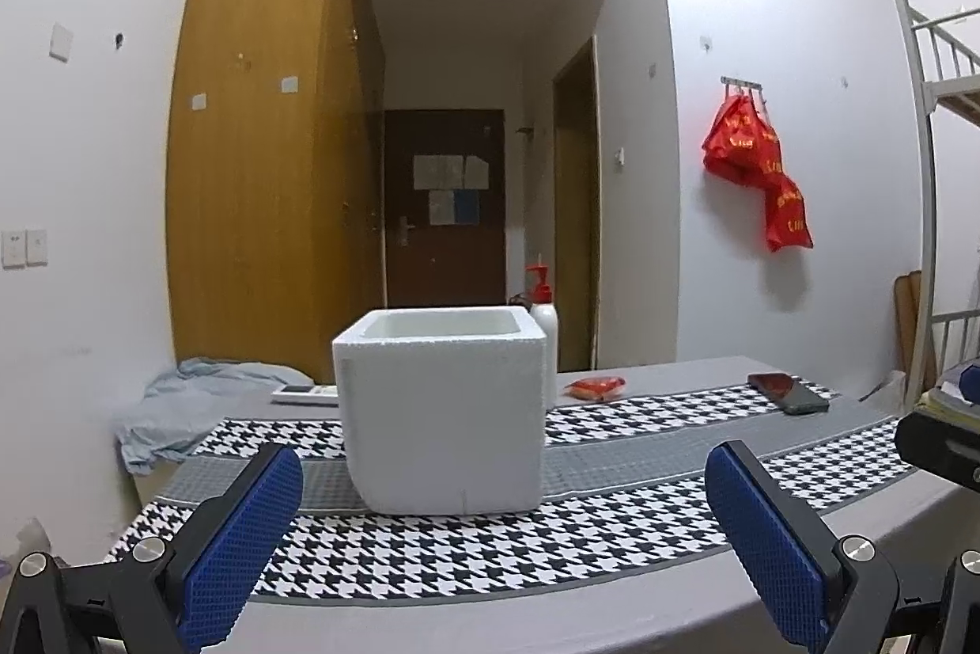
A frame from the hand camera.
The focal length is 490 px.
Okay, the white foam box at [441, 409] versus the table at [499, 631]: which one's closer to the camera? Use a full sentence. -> Of the white foam box at [441, 409] and the table at [499, 631], the one in front from the camera's view is the table.
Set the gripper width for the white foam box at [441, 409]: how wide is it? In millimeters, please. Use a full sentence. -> Side to side, the width of the white foam box at [441, 409] is about 174 millimeters.
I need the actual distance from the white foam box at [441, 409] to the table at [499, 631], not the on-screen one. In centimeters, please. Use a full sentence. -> The segment joining the white foam box at [441, 409] and the table at [499, 631] has a length of 18.3 centimeters.
